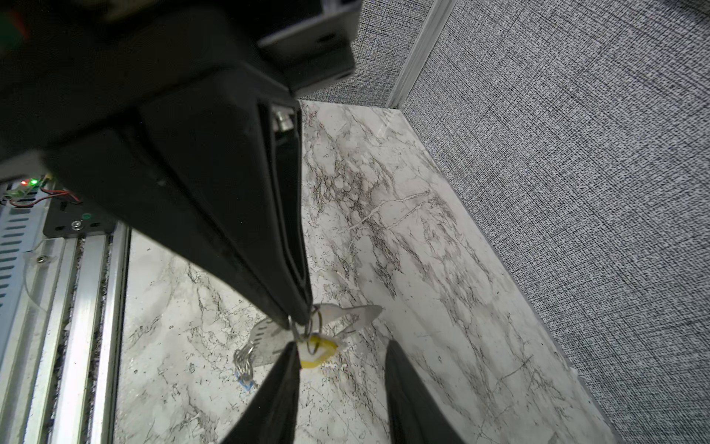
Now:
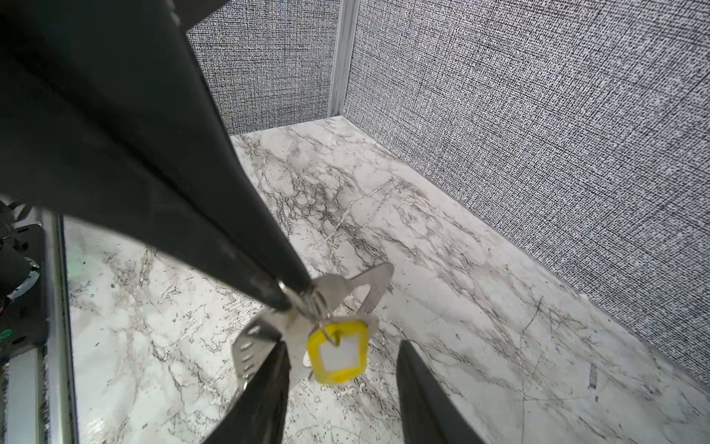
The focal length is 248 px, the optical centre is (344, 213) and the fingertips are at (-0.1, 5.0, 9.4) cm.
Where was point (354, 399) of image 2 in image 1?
[334, 374]
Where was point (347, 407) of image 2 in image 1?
[327, 378]
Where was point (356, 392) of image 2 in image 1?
[338, 369]
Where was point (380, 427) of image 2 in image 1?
[349, 404]
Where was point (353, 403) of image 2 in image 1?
[333, 377]
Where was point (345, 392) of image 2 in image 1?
[329, 365]
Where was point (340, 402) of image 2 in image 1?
[322, 371]
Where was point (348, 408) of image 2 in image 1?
[328, 378]
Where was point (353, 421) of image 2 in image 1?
[328, 390]
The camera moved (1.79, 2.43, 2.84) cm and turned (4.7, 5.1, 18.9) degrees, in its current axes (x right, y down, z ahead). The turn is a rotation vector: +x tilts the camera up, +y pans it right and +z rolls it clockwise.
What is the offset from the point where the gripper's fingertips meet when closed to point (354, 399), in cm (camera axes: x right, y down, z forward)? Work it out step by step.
Same point in image 1: (334, 374)
Lens distortion: small, but non-square pixels can throw off triangulation
Depth by eye ≈ 30.3 cm
Right of the camera ≈ 1.3 cm
Down from the camera ≈ 21.3 cm
Offset = (right, down, depth) − fingertips = (1.3, 21.3, 30.3) − (-0.1, 5.0, 9.4) = (1.4, 16.3, 20.9) cm
Between the fingers? no
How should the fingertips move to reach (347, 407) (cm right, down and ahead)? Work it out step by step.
Same point in image 1: (327, 378)
Lens distortion: small, but non-square pixels can throw off triangulation
Depth by eye ≈ 29.6 cm
Right of the camera ≈ 0.4 cm
Down from the camera ≈ 21.7 cm
Offset = (right, down, depth) − fingertips = (0.4, 21.7, 29.6) − (-0.1, 5.0, 9.4) = (0.5, 16.7, 20.2) cm
Between the fingers? no
